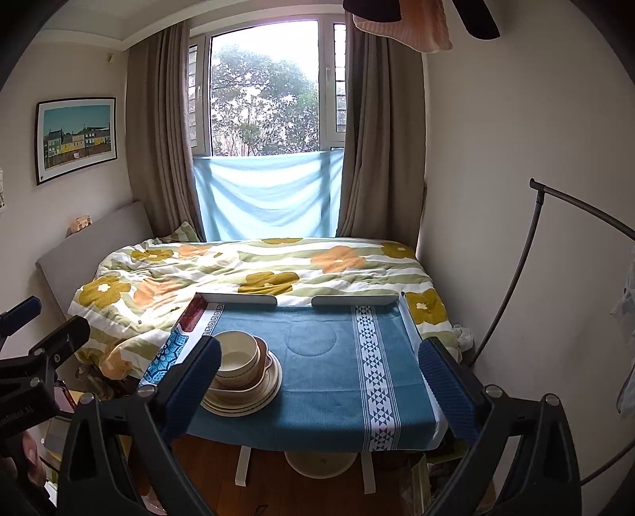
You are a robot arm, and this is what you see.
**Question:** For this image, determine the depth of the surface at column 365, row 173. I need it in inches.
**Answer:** Depth: 55 in.

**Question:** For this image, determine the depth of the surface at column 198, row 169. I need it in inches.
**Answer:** Depth: 61 in.

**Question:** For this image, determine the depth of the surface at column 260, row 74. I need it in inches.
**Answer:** Depth: 51 in.

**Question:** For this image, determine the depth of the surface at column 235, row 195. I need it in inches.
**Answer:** Depth: 65 in.

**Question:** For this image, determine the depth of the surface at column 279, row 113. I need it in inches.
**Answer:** Depth: 57 in.

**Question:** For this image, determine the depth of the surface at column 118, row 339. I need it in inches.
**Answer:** Depth: 29 in.

